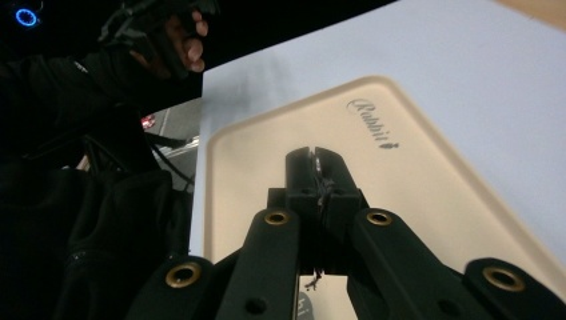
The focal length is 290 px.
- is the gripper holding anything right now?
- nothing that i can clearly see
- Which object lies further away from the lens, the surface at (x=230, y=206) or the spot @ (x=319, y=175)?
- the surface at (x=230, y=206)
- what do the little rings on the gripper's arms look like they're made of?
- brass or a similar metal
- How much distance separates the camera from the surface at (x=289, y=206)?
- approx. 8.1 cm
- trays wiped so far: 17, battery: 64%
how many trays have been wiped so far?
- 17 trays have been wiped so far.
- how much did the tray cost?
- i can't tell the tray's price from this photo.
